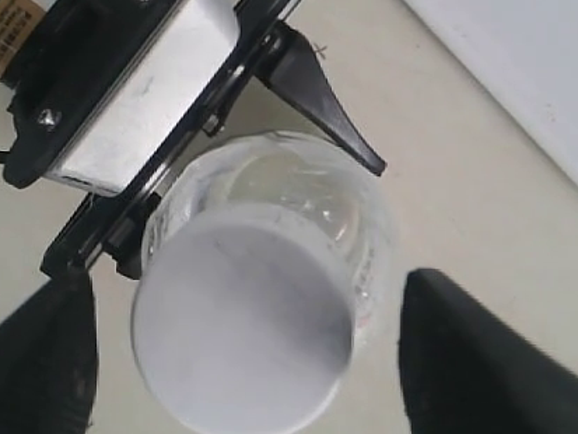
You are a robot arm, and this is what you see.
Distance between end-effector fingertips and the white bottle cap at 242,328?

5 mm

